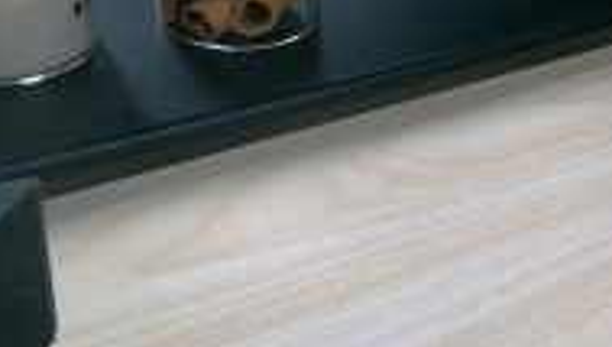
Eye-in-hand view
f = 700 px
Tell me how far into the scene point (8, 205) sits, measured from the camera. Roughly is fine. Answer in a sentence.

The estimated depth of point (8, 205) from the camera is 0.08 meters.

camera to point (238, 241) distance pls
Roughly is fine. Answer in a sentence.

The distance from the camera to point (238, 241) comes out to 0.19 meters.

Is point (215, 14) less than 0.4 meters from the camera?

yes

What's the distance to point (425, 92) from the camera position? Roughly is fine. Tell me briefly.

From the lens, point (425, 92) is about 0.26 meters away.

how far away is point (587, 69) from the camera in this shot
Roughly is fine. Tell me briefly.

The depth of point (587, 69) is 0.28 meters.

